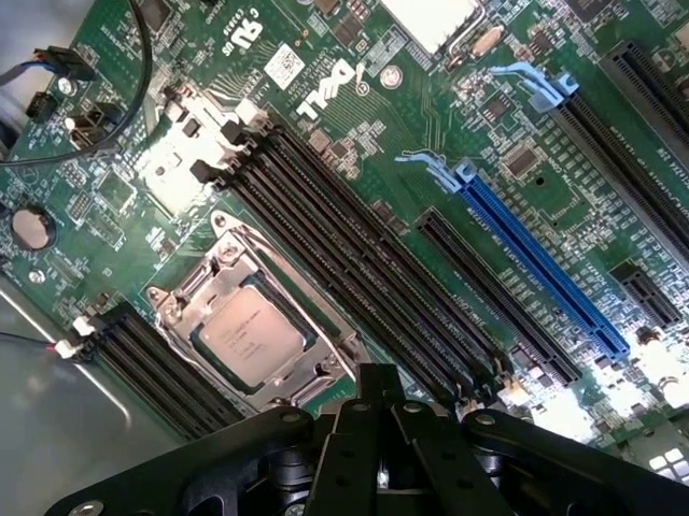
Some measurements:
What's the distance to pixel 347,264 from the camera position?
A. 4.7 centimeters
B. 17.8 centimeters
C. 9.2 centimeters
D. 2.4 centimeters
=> B.
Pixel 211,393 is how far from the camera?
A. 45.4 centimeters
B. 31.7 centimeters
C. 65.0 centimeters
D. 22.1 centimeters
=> D.
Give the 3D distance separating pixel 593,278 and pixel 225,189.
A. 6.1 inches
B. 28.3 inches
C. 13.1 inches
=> A.
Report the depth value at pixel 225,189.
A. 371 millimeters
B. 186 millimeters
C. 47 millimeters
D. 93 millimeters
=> B.
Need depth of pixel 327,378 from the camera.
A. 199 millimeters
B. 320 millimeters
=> A.
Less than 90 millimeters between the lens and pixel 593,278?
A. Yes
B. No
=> B.
